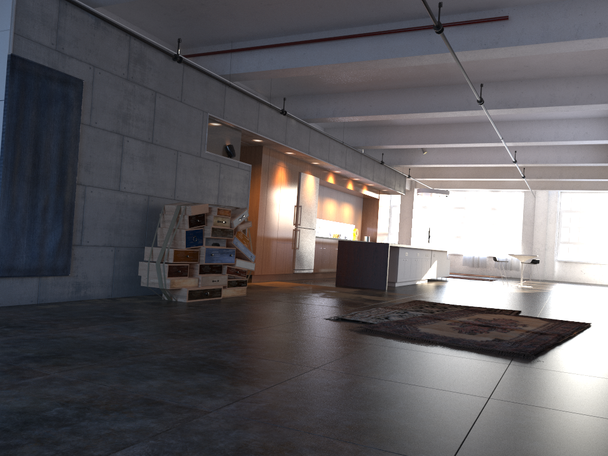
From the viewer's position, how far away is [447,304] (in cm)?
838

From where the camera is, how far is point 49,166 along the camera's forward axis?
5.62 meters

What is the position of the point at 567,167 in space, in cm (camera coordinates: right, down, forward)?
(775, -232, 1686)

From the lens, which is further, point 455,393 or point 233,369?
point 233,369

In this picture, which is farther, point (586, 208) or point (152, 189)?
point (586, 208)

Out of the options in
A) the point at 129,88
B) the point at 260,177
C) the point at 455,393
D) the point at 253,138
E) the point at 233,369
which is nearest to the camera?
the point at 455,393

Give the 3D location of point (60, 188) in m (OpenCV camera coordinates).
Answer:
(-2.90, -0.56, 5.74)

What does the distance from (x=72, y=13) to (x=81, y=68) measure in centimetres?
58

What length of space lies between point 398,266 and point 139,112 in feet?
22.6

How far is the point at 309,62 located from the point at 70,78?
3.38 m

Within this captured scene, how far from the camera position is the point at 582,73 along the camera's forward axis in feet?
28.8

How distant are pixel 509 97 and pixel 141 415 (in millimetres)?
8770

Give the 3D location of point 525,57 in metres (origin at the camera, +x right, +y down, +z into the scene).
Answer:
(3.12, -2.85, 8.26)

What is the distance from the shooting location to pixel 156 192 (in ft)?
23.4

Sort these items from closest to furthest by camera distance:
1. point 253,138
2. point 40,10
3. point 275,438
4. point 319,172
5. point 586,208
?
point 275,438 < point 40,10 < point 253,138 < point 319,172 < point 586,208

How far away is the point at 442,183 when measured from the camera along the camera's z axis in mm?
21418

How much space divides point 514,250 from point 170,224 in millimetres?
18775

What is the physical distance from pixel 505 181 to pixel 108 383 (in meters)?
19.6

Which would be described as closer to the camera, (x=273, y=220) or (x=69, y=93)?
(x=69, y=93)

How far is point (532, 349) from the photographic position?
178 inches

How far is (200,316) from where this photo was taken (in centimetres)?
543

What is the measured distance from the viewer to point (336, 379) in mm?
3202

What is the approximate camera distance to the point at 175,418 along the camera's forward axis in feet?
7.64
